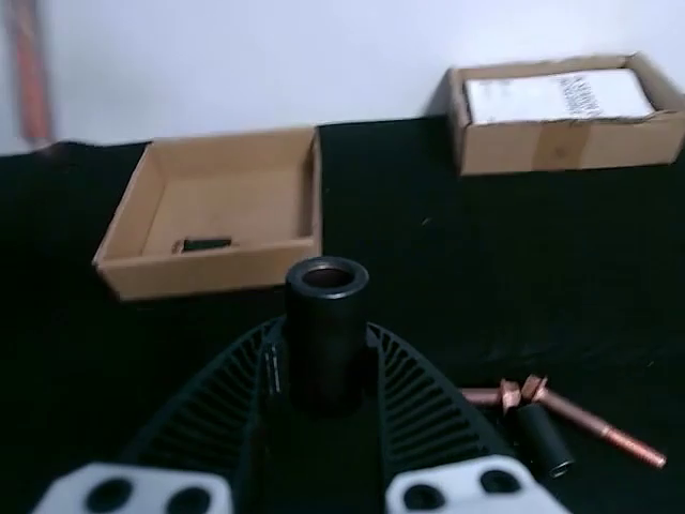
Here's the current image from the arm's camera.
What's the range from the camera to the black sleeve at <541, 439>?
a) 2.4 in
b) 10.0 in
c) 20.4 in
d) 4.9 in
b
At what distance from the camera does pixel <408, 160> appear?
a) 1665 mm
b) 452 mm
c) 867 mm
b
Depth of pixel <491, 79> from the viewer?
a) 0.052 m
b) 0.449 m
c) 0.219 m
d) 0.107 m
b
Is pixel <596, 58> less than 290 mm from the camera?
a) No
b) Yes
a
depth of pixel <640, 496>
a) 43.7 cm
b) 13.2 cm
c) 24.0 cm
c
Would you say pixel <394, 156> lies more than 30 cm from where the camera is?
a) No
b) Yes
b
